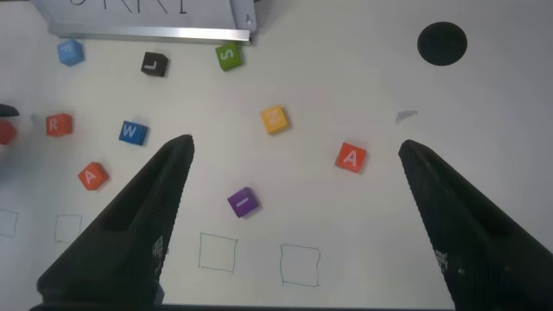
true width of the yellow block at (273, 116):
3 cm
width of the black block at (154, 63) in scene:
3 cm
